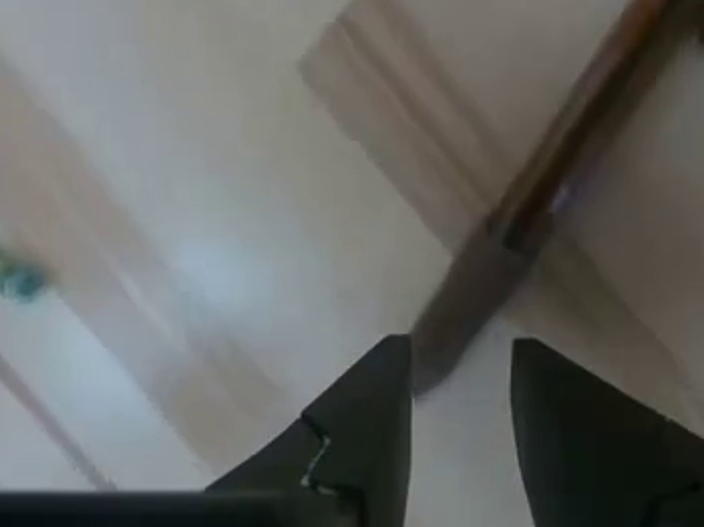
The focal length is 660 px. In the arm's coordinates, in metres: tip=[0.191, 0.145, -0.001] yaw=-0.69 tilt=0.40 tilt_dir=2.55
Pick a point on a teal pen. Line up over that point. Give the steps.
Teal pen: pixel (17, 278)
Going straight down, the gripper lands at: (483, 330)
Gap right in the picture ~ -0.116 m
Gap up in the picture ~ -0.009 m, ignoring height (the point only appears above the landing spot because of the viewpoint)
Picture right, in the arm's axes = (cos(yaw), sin(yaw)) = (cos(-0.69), sin(-0.69)) = (0.771, -0.637)
Picture up, in the arm's axes = (-sin(yaw), cos(yaw)) = (0.637, 0.771)
Move = gap right * picture right + gap up * picture up = -0.116 * (0.771, -0.637) + (-0.009) * (0.637, 0.771) = (-0.095, 0.067) m
New position = tip + move = (0.191, 0.145) + (-0.095, 0.067) = (0.096, 0.212) m
Length of the move = sqrt((-0.095)**2 + 0.067**2) = 0.116 m
Lined up already (within 0.02 m)? 0.116 >= 0.02, so no
